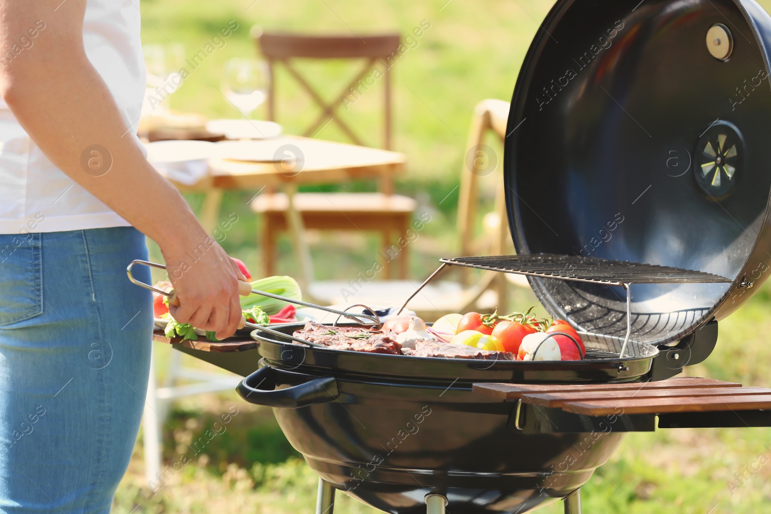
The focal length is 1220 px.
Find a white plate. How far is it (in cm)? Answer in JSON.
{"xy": [245, 128], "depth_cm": 362.4}
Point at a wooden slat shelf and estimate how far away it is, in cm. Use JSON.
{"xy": [575, 388], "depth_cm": 159.6}
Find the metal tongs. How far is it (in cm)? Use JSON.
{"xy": [248, 290], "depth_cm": 174.5}
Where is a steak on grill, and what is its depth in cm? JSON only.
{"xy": [455, 351], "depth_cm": 174.1}
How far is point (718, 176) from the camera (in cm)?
189.9
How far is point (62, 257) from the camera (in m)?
1.66
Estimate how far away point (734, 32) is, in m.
1.82
